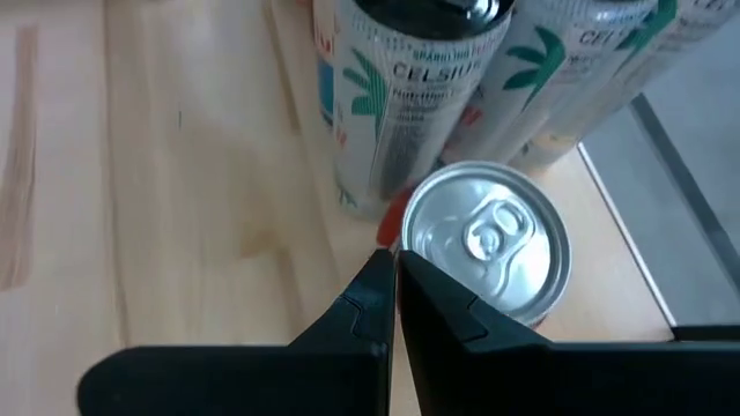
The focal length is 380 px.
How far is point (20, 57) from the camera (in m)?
0.32
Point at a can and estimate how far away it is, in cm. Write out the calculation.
Position in the image: (483, 227)
Opposite edges: (419, 185), (568, 279)
Apparent size = √((568 - 419)² + (279 - 185)²) = 176 px
Real size ≈ 5.4 cm
Depth = focal length · real size / apparent size = 380 · 5.4 / 176 = 11.7 cm
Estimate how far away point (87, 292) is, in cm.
25.7
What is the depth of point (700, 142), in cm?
138.7
